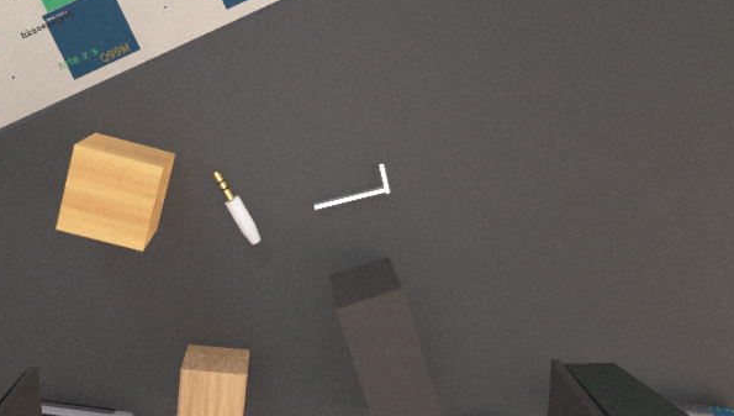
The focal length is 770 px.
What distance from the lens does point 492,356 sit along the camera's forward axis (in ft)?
1.187

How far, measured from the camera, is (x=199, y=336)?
0.345 metres

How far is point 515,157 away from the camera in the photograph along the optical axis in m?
0.341

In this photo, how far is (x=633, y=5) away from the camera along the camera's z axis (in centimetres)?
33.1

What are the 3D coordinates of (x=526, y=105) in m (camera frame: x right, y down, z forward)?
(0.068, -0.044, 0.336)

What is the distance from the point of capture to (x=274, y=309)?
34.6 centimetres

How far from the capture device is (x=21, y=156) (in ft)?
1.043

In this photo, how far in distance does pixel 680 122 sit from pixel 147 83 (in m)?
0.231

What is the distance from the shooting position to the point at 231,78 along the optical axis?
1.049 ft

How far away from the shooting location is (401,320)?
1.009 ft

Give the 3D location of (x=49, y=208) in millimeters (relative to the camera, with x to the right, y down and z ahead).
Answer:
(-137, 0, 324)

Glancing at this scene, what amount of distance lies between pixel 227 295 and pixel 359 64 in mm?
118
